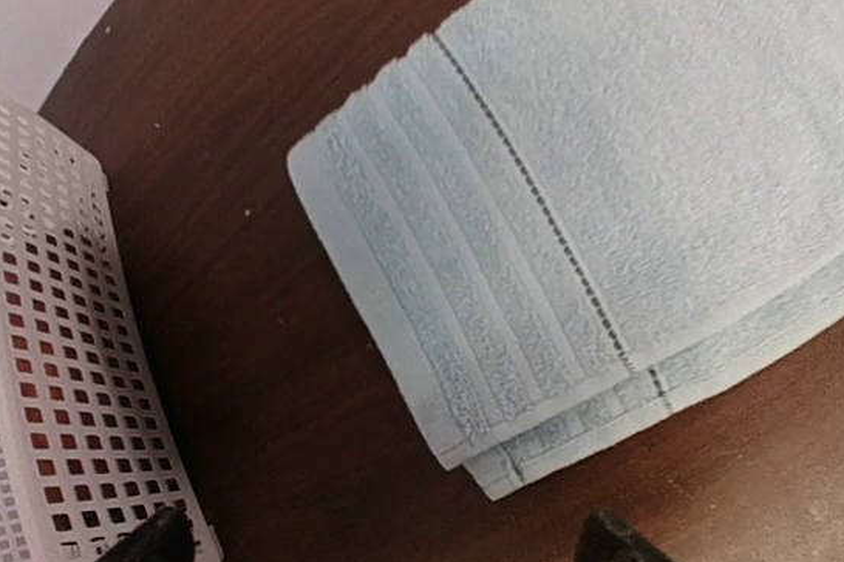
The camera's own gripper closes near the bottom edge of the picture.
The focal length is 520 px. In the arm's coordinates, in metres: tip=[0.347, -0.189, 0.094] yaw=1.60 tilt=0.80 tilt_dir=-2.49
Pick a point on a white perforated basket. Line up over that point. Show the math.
White perforated basket: at (13, 400)
Where the gripper would land: (507, 477)
Offset right in the picture ≈ -0.144 m
Offset up in the picture ≈ 0.017 m
Picture right, in the arm's axes = (cos(yaw), sin(yaw)) = (cos(1.60), sin(1.60)) = (-0.029, 1.000)
Picture up, in the arm's axes = (-sin(yaw), cos(yaw)) = (-1.000, -0.029)
Move = offset right × picture right + offset up × picture up = -0.144 × (-0.029, 1.000) + 0.017 × (-1.000, -0.029) = (-0.013, -0.144) m
Target = tip + move = (0.347, -0.189) + (-0.013, -0.144) = (0.334, -0.333) m
Length of the move = √((-0.013)² + (-0.144)²) = 0.145 m
Already lined up (within 0.02 m)? 0.145 ≥ 0.02, so no
